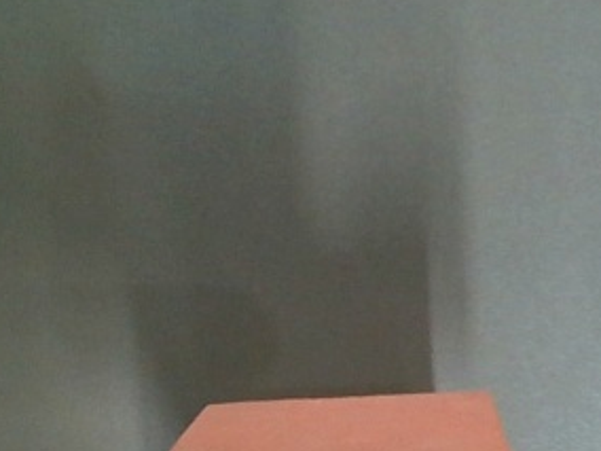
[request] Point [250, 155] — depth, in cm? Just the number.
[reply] 21.9
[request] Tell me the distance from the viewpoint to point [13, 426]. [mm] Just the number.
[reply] 232
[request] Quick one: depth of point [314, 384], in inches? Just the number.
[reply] 8.7
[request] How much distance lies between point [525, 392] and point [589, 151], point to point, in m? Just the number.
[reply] 0.066
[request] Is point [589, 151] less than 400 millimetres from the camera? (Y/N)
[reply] Y.
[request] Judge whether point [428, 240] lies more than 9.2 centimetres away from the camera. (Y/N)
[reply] Y.
